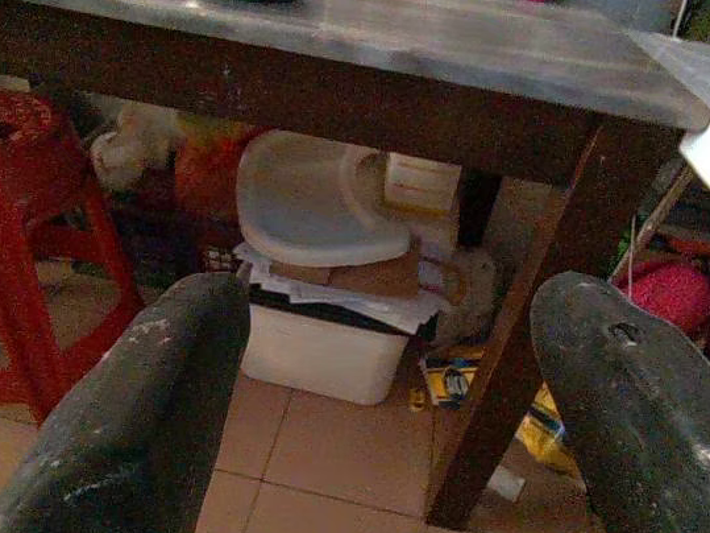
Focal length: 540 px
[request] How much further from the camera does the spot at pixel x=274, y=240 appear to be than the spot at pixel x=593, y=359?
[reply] 0.801 m
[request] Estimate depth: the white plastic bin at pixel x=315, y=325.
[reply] 0.873 m
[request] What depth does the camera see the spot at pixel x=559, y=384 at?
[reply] 0.090 m
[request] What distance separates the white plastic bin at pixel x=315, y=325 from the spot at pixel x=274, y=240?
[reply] 0.153 m
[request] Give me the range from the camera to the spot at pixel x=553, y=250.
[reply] 0.500 m
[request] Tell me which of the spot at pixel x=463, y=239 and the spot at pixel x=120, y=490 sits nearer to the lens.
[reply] The spot at pixel x=120, y=490
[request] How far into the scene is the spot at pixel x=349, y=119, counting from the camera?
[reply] 0.458 m
